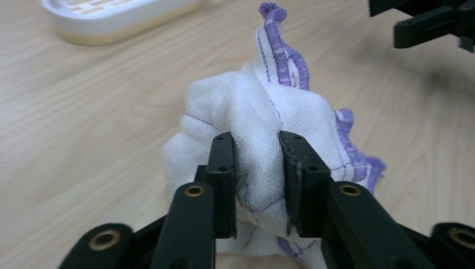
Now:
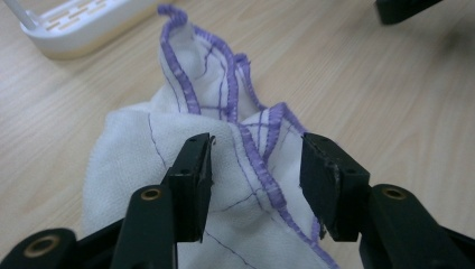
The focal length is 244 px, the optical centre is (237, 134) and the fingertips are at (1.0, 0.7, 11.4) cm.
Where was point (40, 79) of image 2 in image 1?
[55, 59]
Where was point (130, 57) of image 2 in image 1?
[157, 53]
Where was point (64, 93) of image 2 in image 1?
[85, 78]
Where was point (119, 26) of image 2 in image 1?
[146, 22]
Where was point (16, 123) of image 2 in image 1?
[25, 103]
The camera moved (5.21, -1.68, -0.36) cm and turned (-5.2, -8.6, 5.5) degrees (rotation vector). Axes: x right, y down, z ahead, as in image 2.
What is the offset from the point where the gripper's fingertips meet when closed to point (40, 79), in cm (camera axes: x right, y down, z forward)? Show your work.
Match in image 1: (55, 59)
Lens distortion: small
Without the rotation = (55, 59) rotated by (5.2, 8.6, -5.5) degrees = (96, 58)
Disparity in x = 96 - 40 = 56 px
Pixels from centre = 96 - 237 = -141 px
Depth = (focal length * move right - pixels from centre * move ahead) / disparity = (244 * 5.21 - (-141) * (-0.36)) / 56 = (1271.24 - 50.76) / 56 = 1220.48 / 56 = 21.8 cm
Right of the camera ≈ -17.8 cm
Down from the camera ≈ -5.0 cm
Offset = (right, down, depth) - fingertips = (-17.8, -5.0, 21.8) - (1.0, 0.7, 11.4) = (-18.8, -5.7, 10.4) cm
Is that point where the fingertips would close? no
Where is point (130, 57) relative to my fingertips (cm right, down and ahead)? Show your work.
Match in image 1: (157, 53)
Lens distortion: small
Without the rotation = (157, 53) rotated by (5.2, 8.6, -5.5) degrees = (186, 38)
Disparity in x = 186 - 130 = 56 px
Pixels from centre = 186 - 237 = -51 px
Depth = (focal length * move right - pixels from centre * move ahead) / disparity = (244 * 5.21 - (-51) * (-0.36)) / 56 = (1271.24 - 18.36) / 56 = 1252.88 / 56 = 22.4 cm
Right of the camera = (x - centre x) * depth / focal length = (130 - 237) * 22.4 / 244 = -9.8 cm
Down from the camera = (y - centre y) * depth / focal length = (57 - 134) * 22.4 / 244 = -7.1 cm
Offset = (right, down, depth) - fingertips = (-9.8, -7.1, 22.4) - (1.0, 0.7, 11.4) = (-10.8, -7.8, 11.0) cm
Is that point where the fingertips would close? no
